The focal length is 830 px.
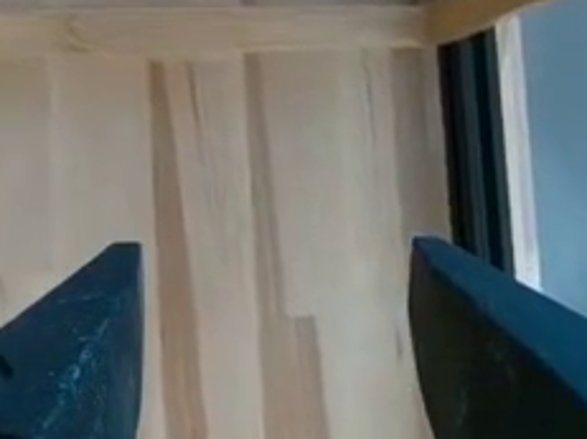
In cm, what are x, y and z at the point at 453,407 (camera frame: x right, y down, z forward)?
(1.7, 2.0, 9.5)

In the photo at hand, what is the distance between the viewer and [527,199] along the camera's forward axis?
0.41 m

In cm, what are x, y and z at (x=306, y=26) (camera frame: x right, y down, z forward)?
(0.5, -8.9, 37.7)

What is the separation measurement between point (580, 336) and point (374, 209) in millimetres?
311

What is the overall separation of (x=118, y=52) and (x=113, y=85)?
0.048ft

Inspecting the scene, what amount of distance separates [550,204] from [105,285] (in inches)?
55.68

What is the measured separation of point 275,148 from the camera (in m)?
0.38

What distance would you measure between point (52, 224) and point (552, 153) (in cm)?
121.4

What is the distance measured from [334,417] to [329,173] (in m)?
0.11

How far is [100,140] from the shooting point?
0.35 metres

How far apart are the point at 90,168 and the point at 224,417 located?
0.12 metres

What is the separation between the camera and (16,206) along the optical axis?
34.2 cm

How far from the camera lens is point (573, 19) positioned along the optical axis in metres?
1.44

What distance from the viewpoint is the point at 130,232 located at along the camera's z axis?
0.36m

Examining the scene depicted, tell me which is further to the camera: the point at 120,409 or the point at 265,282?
the point at 265,282

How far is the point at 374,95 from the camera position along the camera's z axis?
391mm

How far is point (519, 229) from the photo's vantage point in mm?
403

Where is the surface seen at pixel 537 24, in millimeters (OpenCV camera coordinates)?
(409, -334, 1419)

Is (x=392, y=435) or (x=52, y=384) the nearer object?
(x=52, y=384)

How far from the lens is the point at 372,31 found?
38.6 cm
